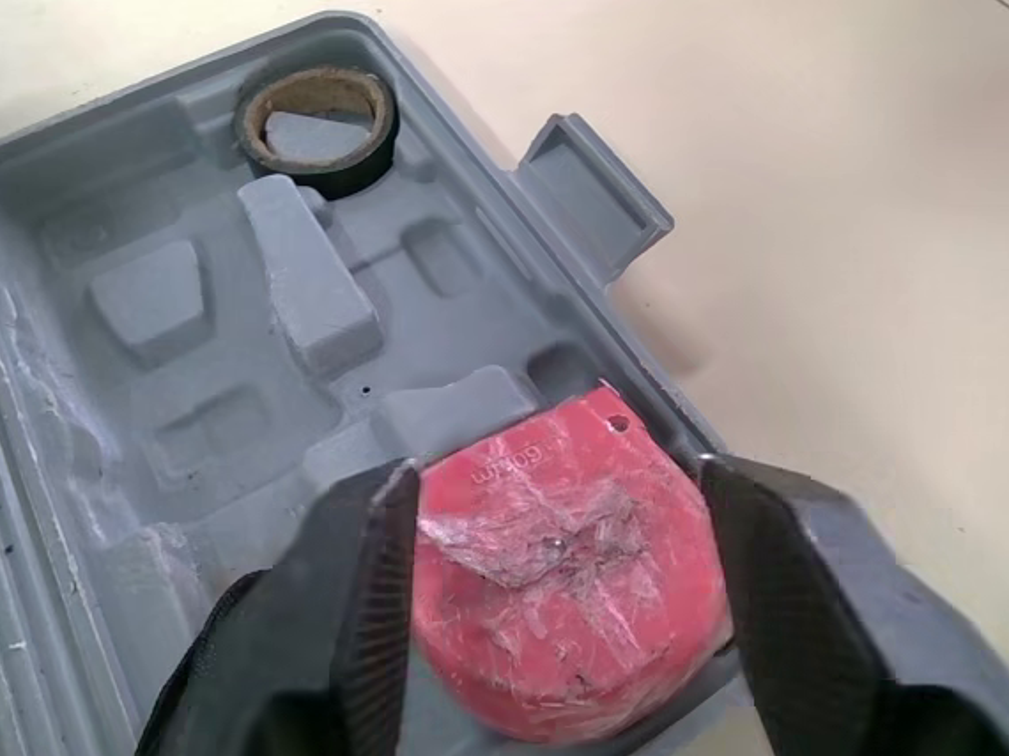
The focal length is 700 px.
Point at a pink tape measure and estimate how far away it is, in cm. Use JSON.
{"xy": [562, 609], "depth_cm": 11.5}
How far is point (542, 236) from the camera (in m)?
0.155
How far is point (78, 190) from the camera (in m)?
0.182
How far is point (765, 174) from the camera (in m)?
0.184
